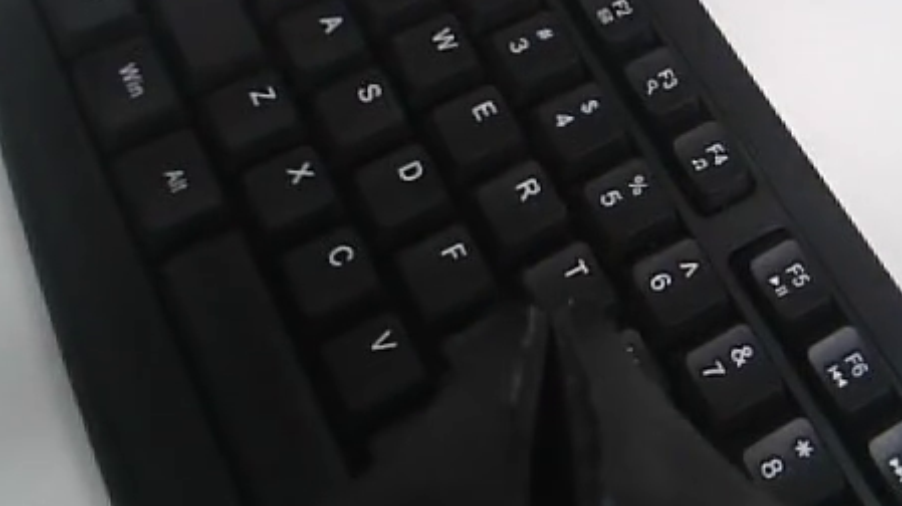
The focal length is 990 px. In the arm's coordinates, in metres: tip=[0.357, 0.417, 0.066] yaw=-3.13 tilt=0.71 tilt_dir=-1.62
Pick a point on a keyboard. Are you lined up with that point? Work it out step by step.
Keyboard: pixel (386, 85)
Spot straight below the gripper: (517, 456)
Gap right in the picture: about -0.028 m
Gap up in the picture: about 0.071 m
Picture right, in the arm's axes = (cos(yaw), sin(yaw)) = (cos(-3.13), sin(-3.13)) = (-1.000, -0.012)
Picture up, in the arm's axes = (-sin(yaw), cos(yaw)) = (0.012, -1.000)
Move = gap right * picture right + gap up * picture up = -0.028 * (-1.000, -0.012) + 0.071 * (0.012, -1.000) = (0.029, -0.071) m
Target = tip + move = (0.357, 0.417) + (0.029, -0.071) = (0.386, 0.346) m
Length of the move = sqrt(0.029^2 + (-0.071)^2) = 0.077 m
Lined up (within 0.02 m)? 0.077 >= 0.02, so no
